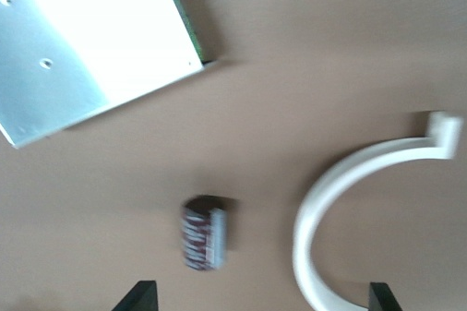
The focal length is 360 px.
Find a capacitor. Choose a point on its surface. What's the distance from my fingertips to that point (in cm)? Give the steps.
Where the fingertips would meet: pixel (262, 301), depth ≈ 16.4 cm
Capacitor: pixel (203, 212), depth ≈ 24.0 cm
Forward = object depth − fingertip depth = 24.0 − 16.4 = 7.6 cm
Right of the fingertips ≈ -4.5 cm
Down from the fingertips ≈ -3.1 cm
Distance = √(forward² + right² + down²) = √(7.6² + (-4.5)² + (-3.1)²) = 9.4 cm
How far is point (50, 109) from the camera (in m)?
0.202
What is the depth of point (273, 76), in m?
0.225
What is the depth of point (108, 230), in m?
0.280
